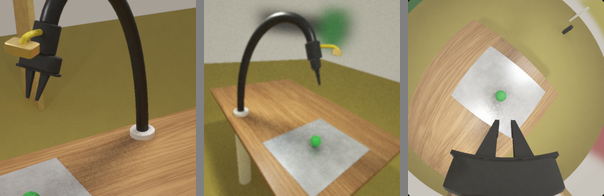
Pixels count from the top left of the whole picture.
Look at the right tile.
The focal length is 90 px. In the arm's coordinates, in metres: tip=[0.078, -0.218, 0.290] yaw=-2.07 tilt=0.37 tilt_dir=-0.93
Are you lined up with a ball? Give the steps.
Ball: pixel (500, 96)
Going straight down, the gripper lands at: (495, 100)
Gap right in the picture ≈ 0.021 m
Gap up in the picture ≈ 0.026 m
Picture right, in the arm's axes = (cos(yaw), sin(yaw)) = (cos(-2.07), sin(-2.07)) = (-0.479, -0.878)
Picture up, in the arm's axes = (-sin(yaw), cos(yaw)) = (0.878, -0.479)
Move = gap right × picture right + gap up × picture up = 0.021 × (-0.479, -0.878) + 0.026 × (0.878, -0.479) = (0.013, -0.031) m
Target = tip + move = (0.078, -0.218) + (0.013, -0.031) = (0.091, -0.249) m
Distance to move = √(0.013² + (-0.031)²) = 0.034 m
Lined up (within 0.02 m)? 0.034 ≥ 0.02, so no
